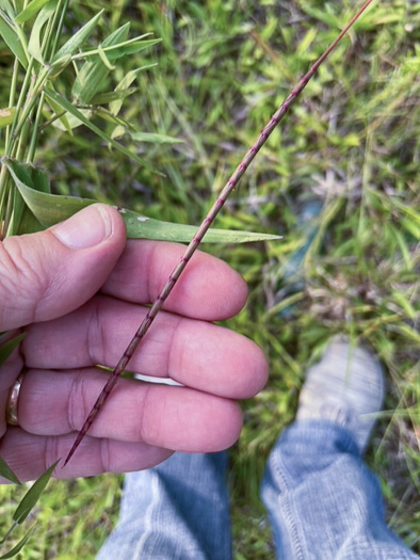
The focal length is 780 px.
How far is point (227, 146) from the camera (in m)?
1.001
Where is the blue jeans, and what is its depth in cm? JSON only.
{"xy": [292, 500], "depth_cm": 91.3}
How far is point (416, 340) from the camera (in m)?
0.954
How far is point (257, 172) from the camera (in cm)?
98.7
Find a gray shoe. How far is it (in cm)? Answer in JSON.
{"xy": [344, 389], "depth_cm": 101.5}
